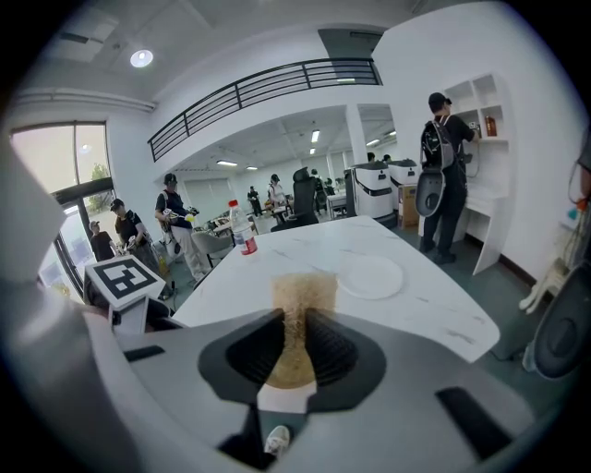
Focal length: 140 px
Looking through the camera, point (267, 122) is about 224 cm away.
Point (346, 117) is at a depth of 220 cm.
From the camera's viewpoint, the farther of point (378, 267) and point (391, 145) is point (391, 145).
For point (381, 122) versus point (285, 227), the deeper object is point (381, 122).
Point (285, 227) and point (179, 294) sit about 200 cm from each other.
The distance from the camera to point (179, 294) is 173 cm.
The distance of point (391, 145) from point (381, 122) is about 215 cm.
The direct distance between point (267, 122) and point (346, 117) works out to 160 cm.
